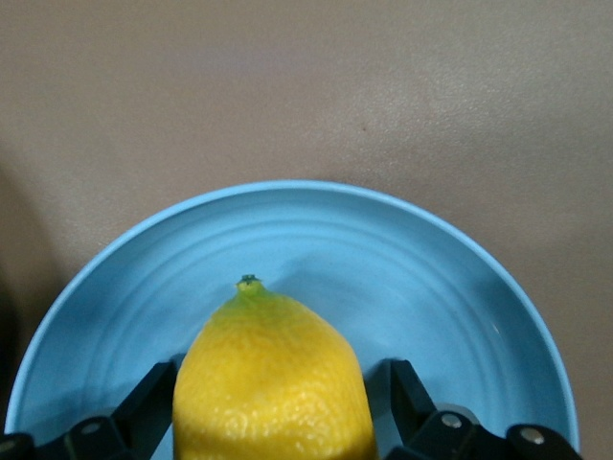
Q: How far are you from the lemon? Measure from the fingertips. [inches]
A: 2.7 inches
